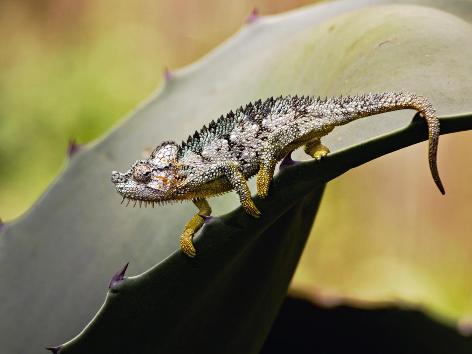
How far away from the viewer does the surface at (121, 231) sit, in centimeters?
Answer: 29.3
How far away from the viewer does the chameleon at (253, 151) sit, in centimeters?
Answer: 25.8
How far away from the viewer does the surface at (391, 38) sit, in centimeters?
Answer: 24.8
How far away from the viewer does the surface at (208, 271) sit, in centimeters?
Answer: 20.7
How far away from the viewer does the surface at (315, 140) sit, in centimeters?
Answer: 24.9
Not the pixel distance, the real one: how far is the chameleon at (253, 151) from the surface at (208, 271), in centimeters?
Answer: 6.6
